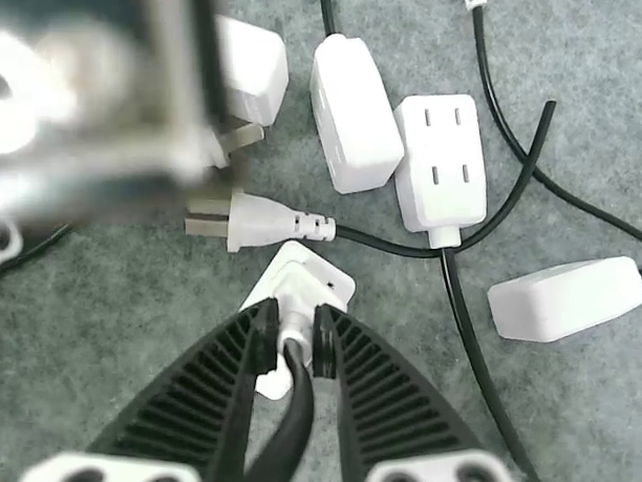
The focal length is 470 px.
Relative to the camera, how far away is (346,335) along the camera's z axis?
0.112 metres

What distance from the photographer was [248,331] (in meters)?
0.114

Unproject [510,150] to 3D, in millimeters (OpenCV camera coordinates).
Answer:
(81, -39, 201)

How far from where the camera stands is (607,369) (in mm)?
195

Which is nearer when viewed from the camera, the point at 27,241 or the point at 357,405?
the point at 357,405

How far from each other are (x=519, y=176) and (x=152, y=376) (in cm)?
16.3

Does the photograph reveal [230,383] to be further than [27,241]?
No

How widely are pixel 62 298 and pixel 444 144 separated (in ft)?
0.484

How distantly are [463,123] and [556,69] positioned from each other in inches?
2.73

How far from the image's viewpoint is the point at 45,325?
0.167m

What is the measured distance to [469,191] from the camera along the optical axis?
0.572ft

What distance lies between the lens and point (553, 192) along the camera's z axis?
201 millimetres

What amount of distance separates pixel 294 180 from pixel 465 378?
10.3 centimetres

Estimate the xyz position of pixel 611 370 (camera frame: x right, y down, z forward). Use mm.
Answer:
(121, 54, 195)

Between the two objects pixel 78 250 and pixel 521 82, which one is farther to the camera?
pixel 521 82

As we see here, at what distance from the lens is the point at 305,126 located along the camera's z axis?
18.9 centimetres

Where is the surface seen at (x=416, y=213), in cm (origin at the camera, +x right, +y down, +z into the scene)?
(3.5, -1.0, 17.4)

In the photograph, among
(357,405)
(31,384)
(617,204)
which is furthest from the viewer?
(617,204)

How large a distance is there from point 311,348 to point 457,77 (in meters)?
0.142

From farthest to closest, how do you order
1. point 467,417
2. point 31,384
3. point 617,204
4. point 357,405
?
point 617,204 > point 467,417 > point 31,384 > point 357,405

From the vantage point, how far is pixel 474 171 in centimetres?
17.6

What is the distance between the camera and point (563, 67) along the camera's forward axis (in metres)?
0.211

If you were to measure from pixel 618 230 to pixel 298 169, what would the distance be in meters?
0.142
